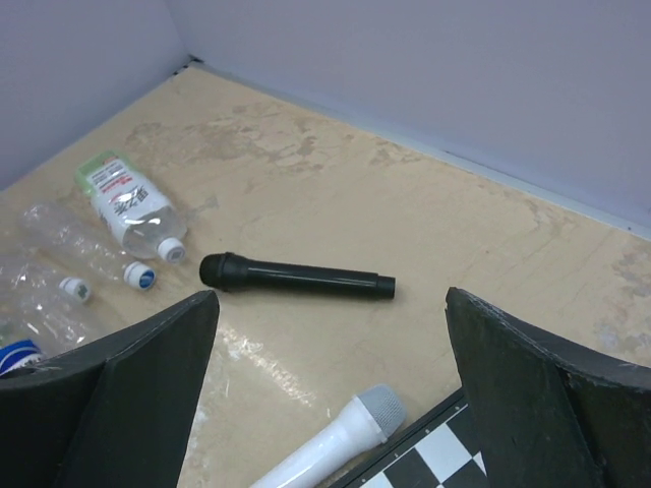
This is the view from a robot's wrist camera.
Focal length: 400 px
If a laser pointer's dot moved from the white microphone at (373, 414) to the white cap at (138, 275) on a screen displaying this picture, would it travel left or right? -> left
If the white microphone at (373, 414) is struck on the side facing toward the black microphone at (227, 271), which way does it get knocked from the camera's view, left or right? -> right
Trimming the image upward from its lower edge, which of the white cap at (138, 275) or the white microphone at (373, 414) is the last to be trimmed off? -> the white cap
A puck slides from the white cap at (138, 275) horizontally toward the left border of the image. Will it go over the image's central vertical line? -> no
